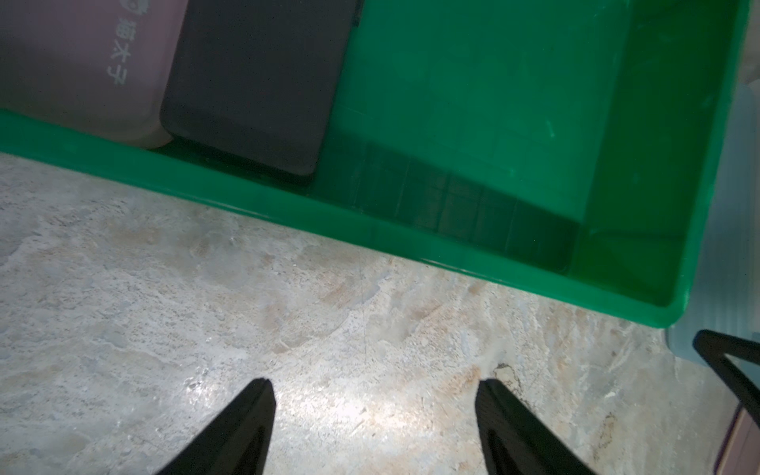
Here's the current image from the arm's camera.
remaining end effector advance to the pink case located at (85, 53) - 67 millimetres
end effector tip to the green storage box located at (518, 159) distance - 167 millimetres
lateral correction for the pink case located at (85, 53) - left
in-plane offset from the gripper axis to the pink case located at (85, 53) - left 119 millimetres and up 103 millimetres
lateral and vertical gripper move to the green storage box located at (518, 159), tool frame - right 98 millimetres and up 51 millimetres
